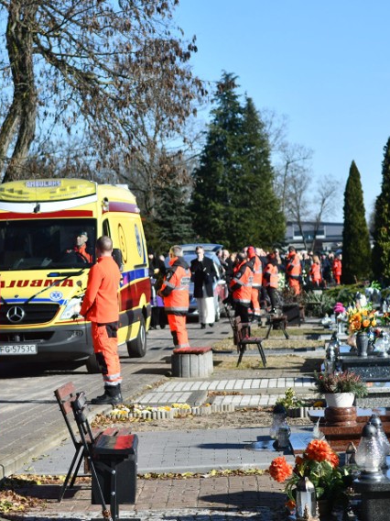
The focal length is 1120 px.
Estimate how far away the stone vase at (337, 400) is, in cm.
1025.0
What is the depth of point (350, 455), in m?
8.20
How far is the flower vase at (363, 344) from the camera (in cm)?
1502.0
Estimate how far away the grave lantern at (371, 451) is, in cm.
710.9
